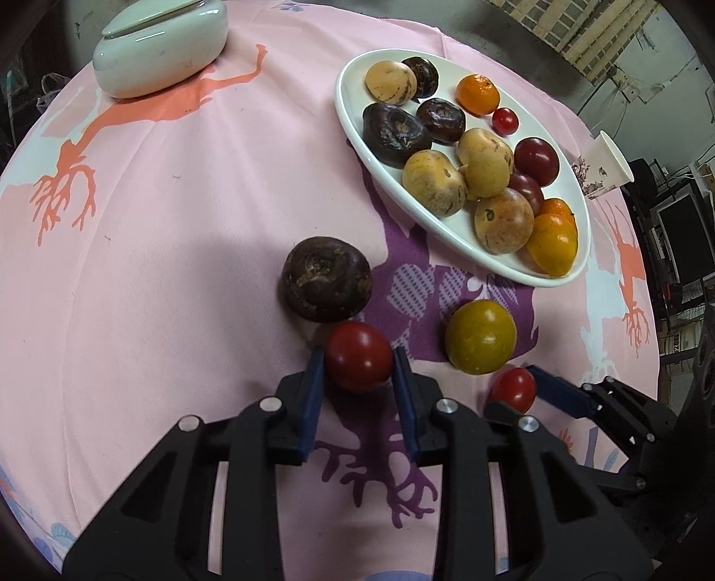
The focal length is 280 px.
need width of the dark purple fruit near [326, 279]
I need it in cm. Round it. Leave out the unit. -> 4
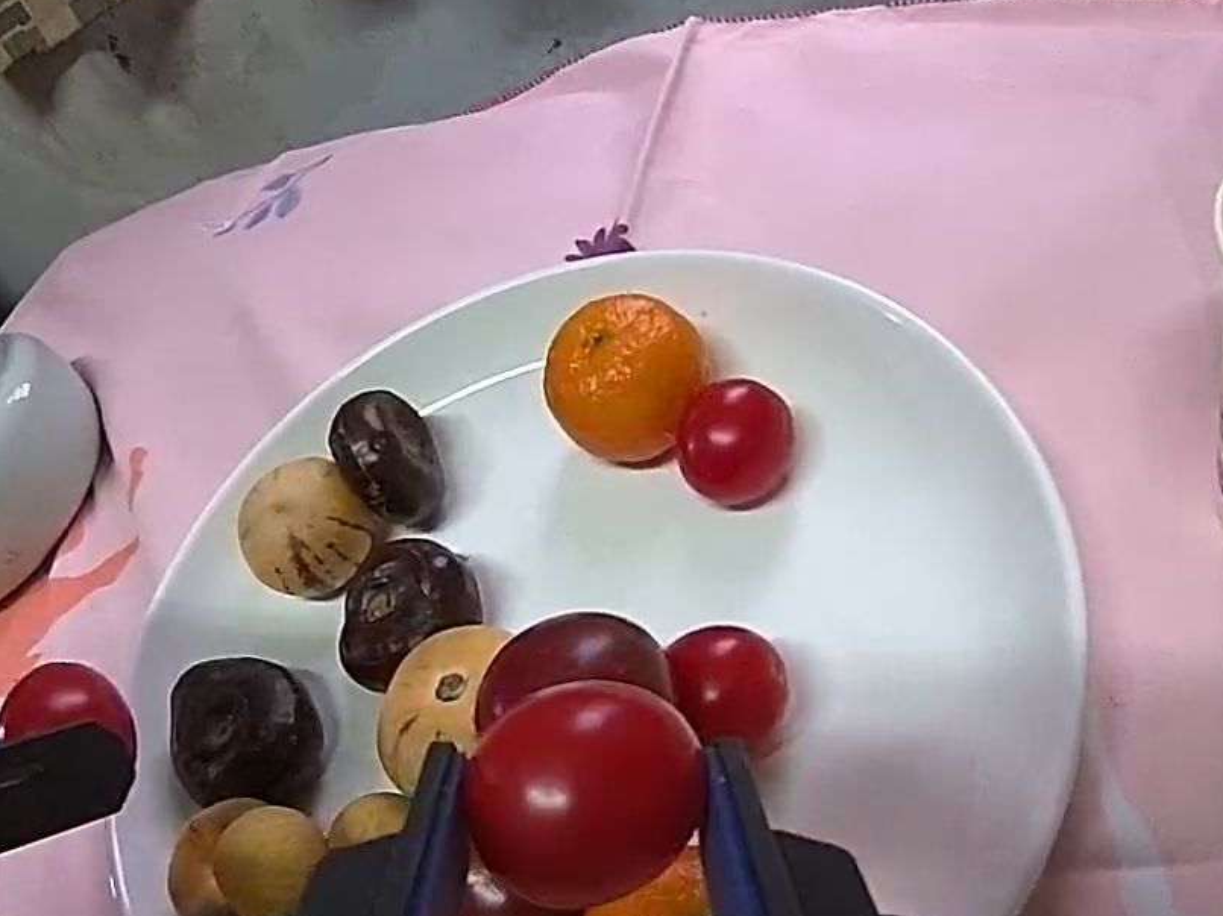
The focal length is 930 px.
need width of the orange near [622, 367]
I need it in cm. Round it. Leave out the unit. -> 4
